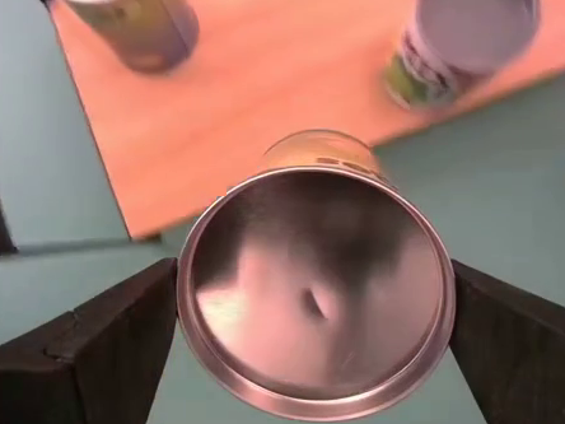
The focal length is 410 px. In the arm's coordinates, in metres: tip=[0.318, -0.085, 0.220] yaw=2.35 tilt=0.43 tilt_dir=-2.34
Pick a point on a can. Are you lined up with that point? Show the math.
Can: at (472, 28)
Where the gripper would land: (309, 277)
Offset right in the image ≈ 0.096 m
Offset up in the image ≈ 0.120 m
Image right, in the arm's axes = (cos(yaw), sin(yaw)) = (cos(2.35), sin(2.35)) = (-0.703, 0.711)
Image up, in the arm's axes = (-sin(yaw), cos(yaw)) = (-0.711, -0.703)
Move = offset right × image right + offset up × image up = 0.096 × (-0.703, 0.711) + 0.120 × (-0.711, -0.703) = (-0.153, -0.016) m
New position = tip + move = (0.318, -0.085) + (-0.153, -0.016) = (0.165, -0.101) m
Length of the move = √((-0.153)² + (-0.016)²) = 0.154 m
Lined up (within 0.02 m)? 0.154 ≥ 0.02, so no
